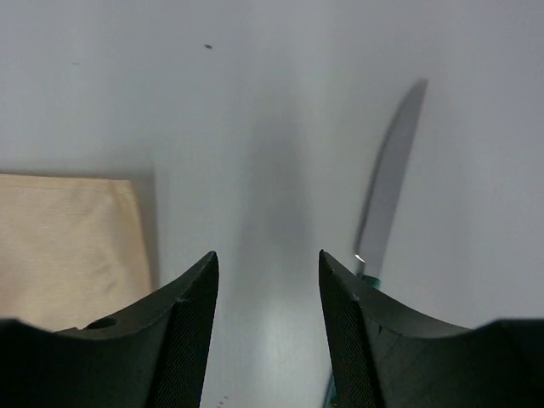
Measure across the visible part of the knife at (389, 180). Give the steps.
Real size ≈ 1.9 cm
Edges: (371, 176), (401, 184)
Size in the image = √((401 - 371)² + (184 - 176)²) = 31 px
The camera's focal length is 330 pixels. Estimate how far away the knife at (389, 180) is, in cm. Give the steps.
Distance = focal length × real size / size in the image = 330 × 1.9 / 31 = 20.2 cm
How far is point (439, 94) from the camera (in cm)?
19.9
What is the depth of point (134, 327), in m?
0.06
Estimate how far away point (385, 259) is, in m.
0.20
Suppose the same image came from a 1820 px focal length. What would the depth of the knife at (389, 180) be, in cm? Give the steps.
Distance = focal length × real size / size in the image = 1820 × 1.9 / 31 = 111.5 cm
